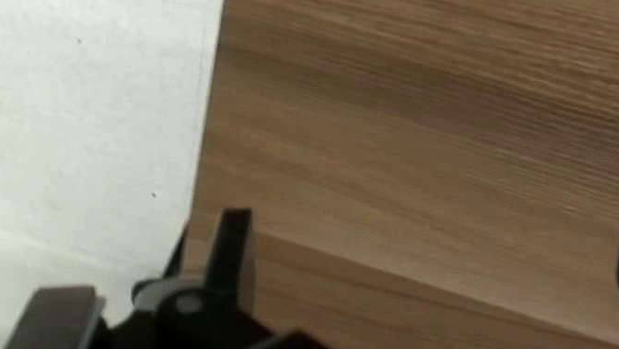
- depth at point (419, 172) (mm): 559
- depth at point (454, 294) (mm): 599
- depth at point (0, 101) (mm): 1591
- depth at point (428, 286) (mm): 602
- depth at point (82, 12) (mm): 1444
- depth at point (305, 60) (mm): 544
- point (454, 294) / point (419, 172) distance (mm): 120
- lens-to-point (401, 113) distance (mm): 542
